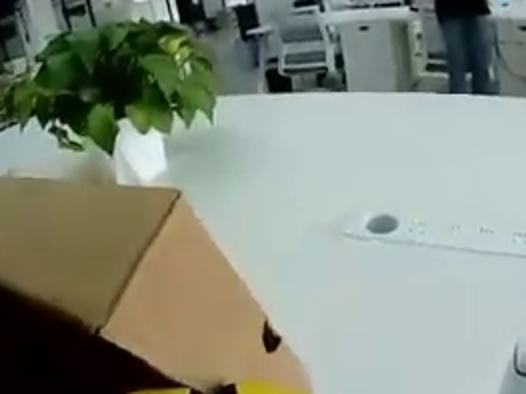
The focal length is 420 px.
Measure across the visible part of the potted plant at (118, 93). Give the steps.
Real span ~ 27.5 cm
Opposite edges: (74, 148), (176, 24)
Apparent span = sqrt((176 - 74)**2 + (148 - 24)**2) = 161 px
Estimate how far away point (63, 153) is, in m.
1.08
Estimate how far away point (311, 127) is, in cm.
83.5
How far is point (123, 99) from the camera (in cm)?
64.0
